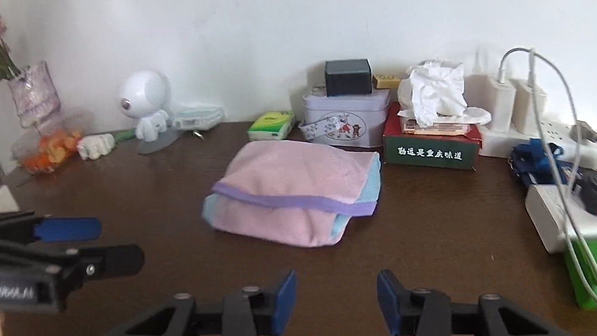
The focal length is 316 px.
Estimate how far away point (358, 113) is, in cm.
35.6
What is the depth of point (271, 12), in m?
0.373
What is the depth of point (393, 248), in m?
0.251
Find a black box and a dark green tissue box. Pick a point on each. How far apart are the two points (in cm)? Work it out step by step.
Black box: at (347, 77), depth ≈ 34.1 cm
Dark green tissue box: at (431, 147), depth ≈ 32.1 cm
Gap in the image plane ≈ 12.3 cm
Depth gap = 34.1 - 32.1 = 2.0 cm
Straight-line distance = √(gap in the image plane² + depth gap²) = √(12.3² + 2.0²) = 12.5 cm
